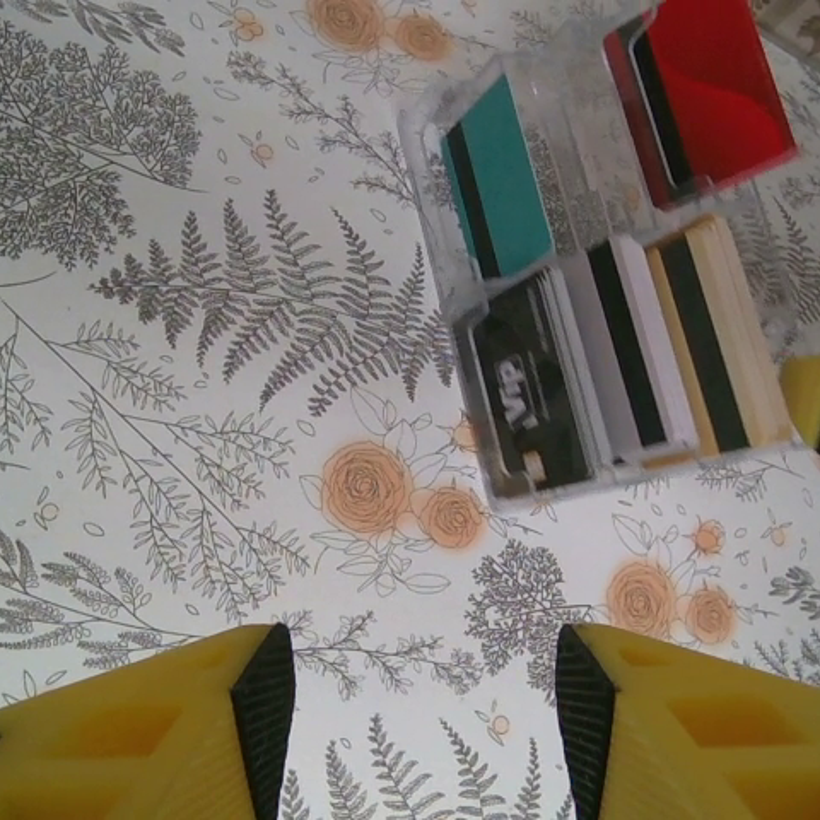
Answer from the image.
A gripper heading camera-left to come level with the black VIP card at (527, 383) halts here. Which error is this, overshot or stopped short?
Overshot
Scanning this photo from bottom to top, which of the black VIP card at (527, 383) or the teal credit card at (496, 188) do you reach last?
The teal credit card
